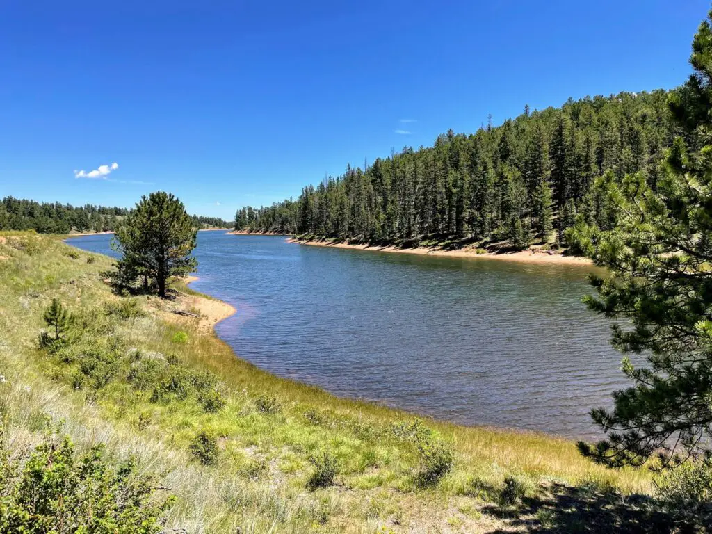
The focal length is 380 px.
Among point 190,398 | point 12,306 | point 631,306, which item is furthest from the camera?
point 12,306

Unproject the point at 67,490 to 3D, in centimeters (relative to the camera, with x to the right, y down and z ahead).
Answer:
(-292, 226, 385)

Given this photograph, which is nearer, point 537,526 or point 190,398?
point 537,526

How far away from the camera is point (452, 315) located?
3153 cm

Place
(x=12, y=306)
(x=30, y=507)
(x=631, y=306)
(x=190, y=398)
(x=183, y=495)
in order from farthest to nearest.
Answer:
1. (x=12, y=306)
2. (x=190, y=398)
3. (x=631, y=306)
4. (x=183, y=495)
5. (x=30, y=507)

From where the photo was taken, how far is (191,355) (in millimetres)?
20766

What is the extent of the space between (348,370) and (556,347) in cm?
1264

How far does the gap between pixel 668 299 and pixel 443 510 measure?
228 inches

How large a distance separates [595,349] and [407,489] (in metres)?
18.8

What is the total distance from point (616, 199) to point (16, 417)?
37.0ft

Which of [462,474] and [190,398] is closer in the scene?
[462,474]

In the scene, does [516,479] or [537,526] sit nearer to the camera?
[537,526]

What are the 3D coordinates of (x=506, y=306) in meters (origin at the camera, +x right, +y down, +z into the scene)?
(13.34, 3.54, 33.69)

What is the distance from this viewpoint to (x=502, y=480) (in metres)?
8.88

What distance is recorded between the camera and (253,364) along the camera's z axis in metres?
21.8

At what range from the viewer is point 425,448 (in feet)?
30.3

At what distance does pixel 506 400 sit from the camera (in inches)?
650

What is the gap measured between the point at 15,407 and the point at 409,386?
48.5ft

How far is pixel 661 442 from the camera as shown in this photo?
664cm

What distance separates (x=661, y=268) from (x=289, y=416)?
36.4ft

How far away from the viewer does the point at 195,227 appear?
35.5 m

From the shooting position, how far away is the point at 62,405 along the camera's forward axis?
27.0ft

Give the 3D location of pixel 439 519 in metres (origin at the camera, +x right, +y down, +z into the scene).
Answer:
(1.60, 4.87, 7.32)
